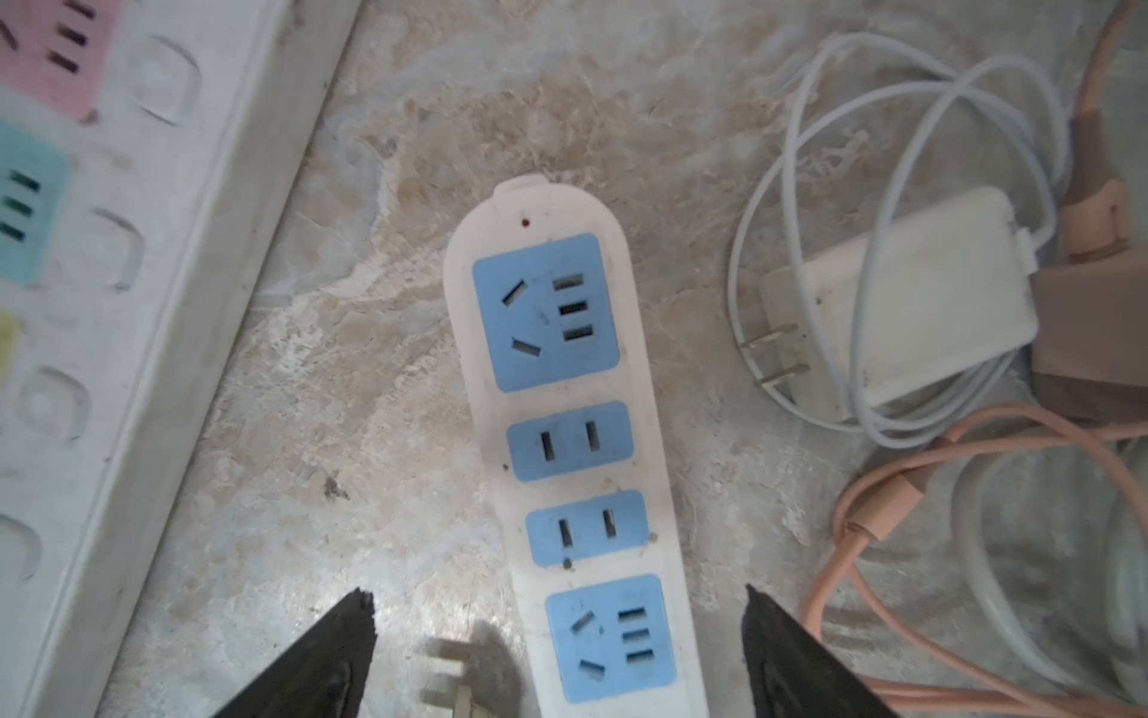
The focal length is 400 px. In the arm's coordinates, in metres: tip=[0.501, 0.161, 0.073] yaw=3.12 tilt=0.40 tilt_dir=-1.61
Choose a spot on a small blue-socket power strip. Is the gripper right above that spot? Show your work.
Small blue-socket power strip: at (559, 398)
Going straight down, the gripper lands at: (547, 565)
Gap right in the image ≈ 0.004 m
Gap up in the image ≈ 0.046 m
Image right, in the arm's axes = (cos(yaw), sin(yaw)) = (cos(3.12), sin(3.12)) = (-1.000, 0.022)
Image up, in the arm's axes = (-sin(yaw), cos(yaw)) = (-0.022, -1.000)
Move = gap right × image right + gap up × image up = 0.004 × (-1.000, 0.022) + 0.046 × (-0.022, -1.000) = (-0.005, -0.046) m
Target = tip + move = (0.501, 0.161) + (-0.005, -0.046) = (0.496, 0.115) m
Length of the move = √((-0.005)² + (-0.046)²) = 0.046 m
Lined up (within 0.02 m)? 0.046 ≥ 0.02, so no
